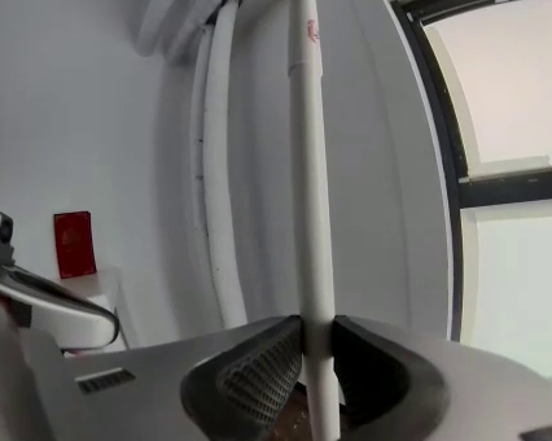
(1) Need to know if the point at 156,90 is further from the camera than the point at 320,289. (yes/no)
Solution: Yes
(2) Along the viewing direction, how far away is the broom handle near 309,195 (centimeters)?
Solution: 10.2 centimeters
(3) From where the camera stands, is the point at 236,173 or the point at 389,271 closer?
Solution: The point at 389,271
